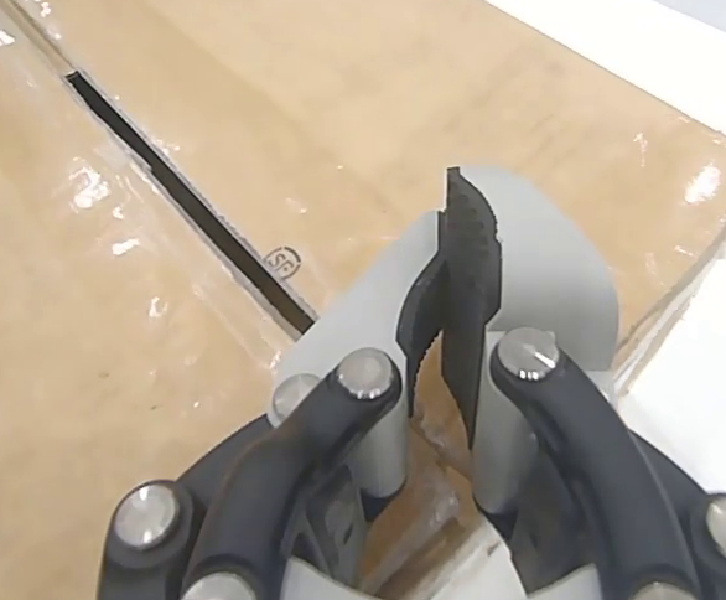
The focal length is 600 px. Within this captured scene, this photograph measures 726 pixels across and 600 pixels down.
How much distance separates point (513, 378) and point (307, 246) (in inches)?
3.28

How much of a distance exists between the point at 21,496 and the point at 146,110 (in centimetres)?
11.1

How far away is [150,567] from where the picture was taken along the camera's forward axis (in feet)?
0.240

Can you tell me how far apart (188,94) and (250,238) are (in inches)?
2.52

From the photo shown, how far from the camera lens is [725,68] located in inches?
15.10

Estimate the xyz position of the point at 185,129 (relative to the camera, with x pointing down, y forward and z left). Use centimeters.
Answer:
(-5.0, 18.1, 5.3)

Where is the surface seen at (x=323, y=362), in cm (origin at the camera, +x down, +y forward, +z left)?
(0.9, 9.5, 0.6)

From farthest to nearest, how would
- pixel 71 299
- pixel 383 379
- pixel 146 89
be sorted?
pixel 146 89 > pixel 71 299 > pixel 383 379

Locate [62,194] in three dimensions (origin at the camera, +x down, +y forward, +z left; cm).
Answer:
(-3.0, 17.6, 8.4)

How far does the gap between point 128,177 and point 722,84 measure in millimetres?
396

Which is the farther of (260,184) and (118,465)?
(260,184)

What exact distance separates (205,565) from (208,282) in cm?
9.2

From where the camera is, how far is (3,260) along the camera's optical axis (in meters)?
0.167

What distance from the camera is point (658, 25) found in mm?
418

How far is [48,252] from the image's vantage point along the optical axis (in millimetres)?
166

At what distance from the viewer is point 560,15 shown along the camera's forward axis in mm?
441

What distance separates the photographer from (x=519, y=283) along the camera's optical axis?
0.090 m

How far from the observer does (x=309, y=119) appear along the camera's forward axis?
176mm

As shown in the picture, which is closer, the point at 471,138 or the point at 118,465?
the point at 118,465

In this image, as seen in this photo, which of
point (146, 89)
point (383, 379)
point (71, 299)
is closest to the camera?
point (383, 379)

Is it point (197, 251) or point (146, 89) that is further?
point (146, 89)

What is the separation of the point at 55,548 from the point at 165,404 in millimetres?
32

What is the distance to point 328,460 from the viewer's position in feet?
0.262
